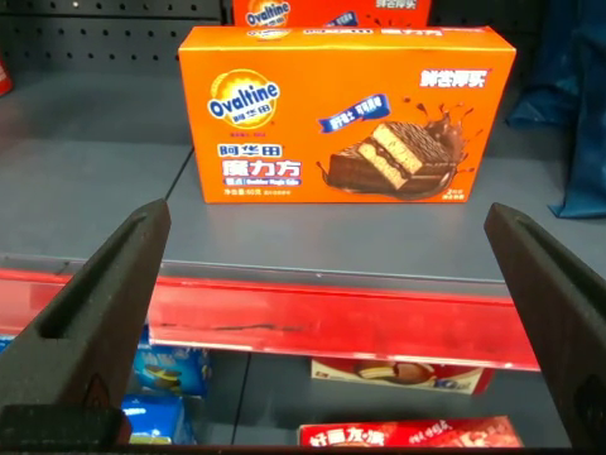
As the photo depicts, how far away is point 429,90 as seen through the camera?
0.240 metres

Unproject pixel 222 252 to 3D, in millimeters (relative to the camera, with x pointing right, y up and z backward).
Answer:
(-48, -15, -247)

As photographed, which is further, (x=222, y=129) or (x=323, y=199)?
(x=323, y=199)

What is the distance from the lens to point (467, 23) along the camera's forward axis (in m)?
0.426

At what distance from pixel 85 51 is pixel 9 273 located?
0.323 m

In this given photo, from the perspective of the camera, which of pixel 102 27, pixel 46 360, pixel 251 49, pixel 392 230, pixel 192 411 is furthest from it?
pixel 192 411

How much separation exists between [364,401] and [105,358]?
599 mm

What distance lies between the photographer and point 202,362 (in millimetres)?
594

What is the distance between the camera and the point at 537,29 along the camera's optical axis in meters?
0.425

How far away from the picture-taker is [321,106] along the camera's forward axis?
241 mm

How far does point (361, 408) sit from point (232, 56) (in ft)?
1.772

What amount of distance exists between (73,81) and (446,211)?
0.413 m

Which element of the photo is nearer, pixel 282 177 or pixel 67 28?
pixel 282 177

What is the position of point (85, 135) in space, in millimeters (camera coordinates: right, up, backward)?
(-189, 80, -356)

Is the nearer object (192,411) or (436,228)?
(436,228)

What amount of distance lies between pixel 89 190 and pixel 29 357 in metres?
0.254

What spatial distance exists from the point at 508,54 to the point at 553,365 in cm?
19.7

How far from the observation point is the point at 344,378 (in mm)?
642

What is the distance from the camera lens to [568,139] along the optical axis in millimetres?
373

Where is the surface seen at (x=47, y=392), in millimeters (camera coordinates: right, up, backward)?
(-39, -25, -62)

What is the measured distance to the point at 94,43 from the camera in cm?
45.0

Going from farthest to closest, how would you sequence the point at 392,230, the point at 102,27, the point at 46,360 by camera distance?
the point at 102,27 > the point at 392,230 > the point at 46,360

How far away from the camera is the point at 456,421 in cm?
49.9
